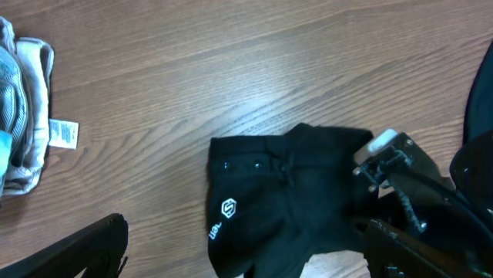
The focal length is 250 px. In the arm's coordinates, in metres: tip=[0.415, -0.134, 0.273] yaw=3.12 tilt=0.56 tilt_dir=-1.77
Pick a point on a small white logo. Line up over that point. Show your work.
Small white logo: pixel (228, 207)
Going straight down, the gripper lands at: (226, 182)
Offset right in the image ≈ 0.002 m
Offset up in the image ≈ -0.030 m
Image right, in the arm's axes = (cos(yaw), sin(yaw)) = (cos(3.12), sin(3.12)) = (-1.000, 0.022)
Image up, in the arm's axes = (-sin(yaw), cos(yaw)) = (-0.022, -1.000)
Move = offset right · image right + offset up · image up = 0.002 · (-1.000, 0.022) + (-0.030) · (-0.022, -1.000) = (-0.001, 0.030) m
New position = tip + move = (0.415, -0.134) + (-0.001, 0.030) = (0.414, -0.104) m
Distance to move = √((-0.001)² + 0.030²) = 0.030 m
Already lined up (within 0.02 m)? 0.030 ≥ 0.02, so no
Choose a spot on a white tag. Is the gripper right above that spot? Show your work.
White tag: pixel (64, 130)
Going straight down, the gripper lands at: (226, 182)
Offset right in the image ≈ -0.230 m
Offset up in the image ≈ 0.068 m
Image right, in the arm's axes = (cos(yaw), sin(yaw)) = (cos(3.12), sin(3.12)) = (-1.000, 0.022)
Image up, in the arm's axes = (-sin(yaw), cos(yaw)) = (-0.022, -1.000)
Move = offset right · image right + offset up · image up = -0.230 · (-1.000, 0.022) + 0.068 · (-0.022, -1.000) = (0.229, -0.073) m
New position = tip + move = (0.415, -0.134) + (0.229, -0.073) = (0.644, -0.207) m
Distance to move = √(0.229² + (-0.073)²) = 0.240 m
Lined up (within 0.02 m)? 0.240 ≥ 0.02, so no
